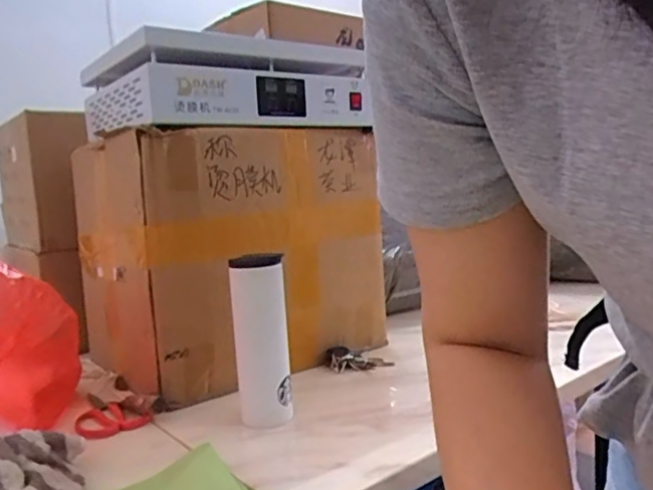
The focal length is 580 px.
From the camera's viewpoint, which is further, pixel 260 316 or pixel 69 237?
pixel 69 237

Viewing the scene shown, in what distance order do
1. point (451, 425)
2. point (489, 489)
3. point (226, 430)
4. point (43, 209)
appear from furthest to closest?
point (43, 209) → point (226, 430) → point (451, 425) → point (489, 489)

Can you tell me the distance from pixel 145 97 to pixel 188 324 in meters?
0.318

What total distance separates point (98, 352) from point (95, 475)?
49.0cm

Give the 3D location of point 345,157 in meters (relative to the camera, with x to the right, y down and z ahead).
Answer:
(0.032, -0.150, 0.981)

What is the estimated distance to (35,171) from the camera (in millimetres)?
1099

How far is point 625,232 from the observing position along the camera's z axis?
216mm

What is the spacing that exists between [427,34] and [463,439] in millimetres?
204

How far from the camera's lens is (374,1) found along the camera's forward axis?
25.8 cm

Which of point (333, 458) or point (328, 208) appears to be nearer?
point (333, 458)

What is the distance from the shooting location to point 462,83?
24.5 centimetres

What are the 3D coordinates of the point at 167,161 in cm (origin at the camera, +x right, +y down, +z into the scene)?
(-21.2, -11.2, 76.8)

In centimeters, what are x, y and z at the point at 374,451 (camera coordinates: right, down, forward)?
(5.4, 23.2, 64.9)

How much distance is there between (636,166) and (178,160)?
2.154 ft

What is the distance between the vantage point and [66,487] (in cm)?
58.5

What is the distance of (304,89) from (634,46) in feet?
2.472

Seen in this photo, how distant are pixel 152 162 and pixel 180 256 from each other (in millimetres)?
133

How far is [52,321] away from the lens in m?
0.776

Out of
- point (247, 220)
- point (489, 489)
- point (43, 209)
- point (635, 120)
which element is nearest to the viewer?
point (635, 120)

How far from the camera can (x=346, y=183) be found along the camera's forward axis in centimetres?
98.1

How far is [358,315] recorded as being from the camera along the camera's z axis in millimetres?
1011

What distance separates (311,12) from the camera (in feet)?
4.891

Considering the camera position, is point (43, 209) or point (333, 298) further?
point (43, 209)
